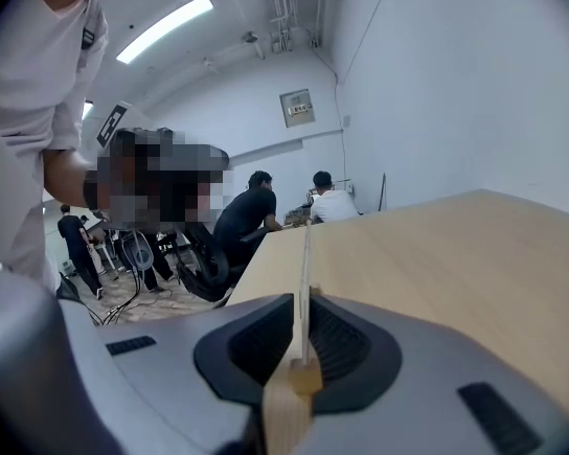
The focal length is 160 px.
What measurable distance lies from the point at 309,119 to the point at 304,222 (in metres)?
1.49

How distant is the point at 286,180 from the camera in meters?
2.39

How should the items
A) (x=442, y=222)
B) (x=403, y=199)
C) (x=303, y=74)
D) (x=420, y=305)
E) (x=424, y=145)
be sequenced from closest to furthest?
1. (x=420, y=305)
2. (x=442, y=222)
3. (x=424, y=145)
4. (x=403, y=199)
5. (x=303, y=74)

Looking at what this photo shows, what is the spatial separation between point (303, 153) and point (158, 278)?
306.1 centimetres

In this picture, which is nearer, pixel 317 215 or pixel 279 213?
pixel 317 215

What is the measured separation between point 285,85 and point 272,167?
1.27 metres

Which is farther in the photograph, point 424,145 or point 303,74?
point 303,74

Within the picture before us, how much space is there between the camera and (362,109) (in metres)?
1.29

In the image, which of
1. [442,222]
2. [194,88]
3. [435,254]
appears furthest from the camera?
[194,88]

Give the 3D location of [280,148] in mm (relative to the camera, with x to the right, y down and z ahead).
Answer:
(-67, -1197, 2216)

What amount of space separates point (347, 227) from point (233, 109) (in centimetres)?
259.8

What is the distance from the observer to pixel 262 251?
42.6 centimetres

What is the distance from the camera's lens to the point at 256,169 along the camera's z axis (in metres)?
2.40

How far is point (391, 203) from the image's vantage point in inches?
50.98

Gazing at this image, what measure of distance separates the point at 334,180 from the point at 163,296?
286.8 cm

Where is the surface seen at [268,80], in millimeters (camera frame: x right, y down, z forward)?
(-281, -2161, 1789)

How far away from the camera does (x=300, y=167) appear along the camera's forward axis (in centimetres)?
228.3

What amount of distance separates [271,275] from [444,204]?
58.7 centimetres

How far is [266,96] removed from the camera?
1897mm

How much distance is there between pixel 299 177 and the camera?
2.34 m

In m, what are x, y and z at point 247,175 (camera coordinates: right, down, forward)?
(-0.607, -0.840, 2.450)

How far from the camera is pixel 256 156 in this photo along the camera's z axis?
2316 mm

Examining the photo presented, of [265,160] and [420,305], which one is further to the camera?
[265,160]
